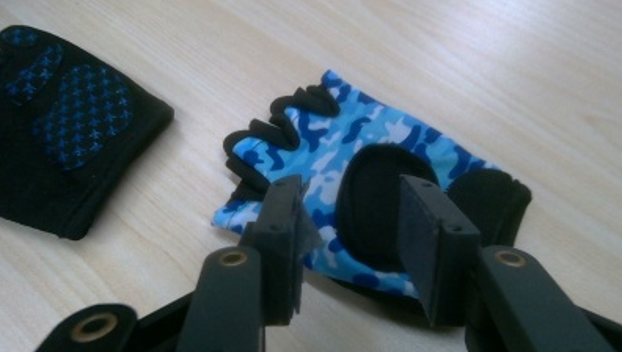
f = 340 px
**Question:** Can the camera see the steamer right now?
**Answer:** No.

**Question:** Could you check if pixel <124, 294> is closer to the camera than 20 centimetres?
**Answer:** Yes.

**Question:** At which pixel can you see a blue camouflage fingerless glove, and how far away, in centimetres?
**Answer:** <395, 135>, 15 centimetres

